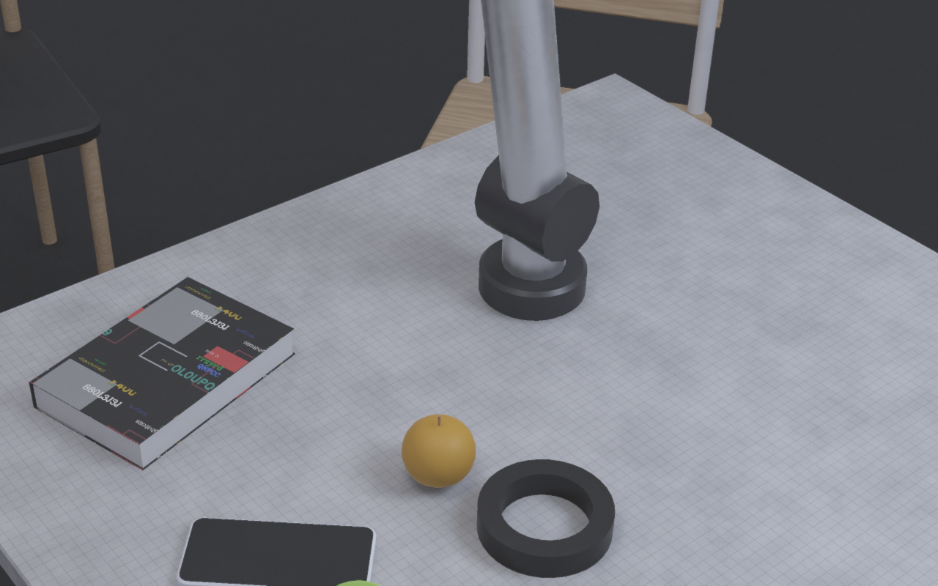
**Quick one: depth of the book at x=163, y=371?
A: 1.33 m
B: 0.37 m
C: 0.20 m
D: 0.71 m**
A

**What is the depth value of pixel x=52, y=514?
A: 1.23 m
B: 2.41 m
C: 0.63 m**
A

**Depth ordering question: pixel x=512, y=270 in front of pixel x=286, y=561 relative to the camera?
A: No
B: Yes**
A

**dist the book at x=163, y=371 to the phone at x=275, y=554?
A: 0.13 m
B: 0.23 m
C: 0.40 m**
B

**depth of the phone at x=275, y=554
A: 1.19 m
B: 7.05 m
C: 2.16 m
D: 3.90 m**
A

**Is pixel x=173, y=442 farther from the camera than pixel x=909, y=241?
A: Yes
B: No**
B

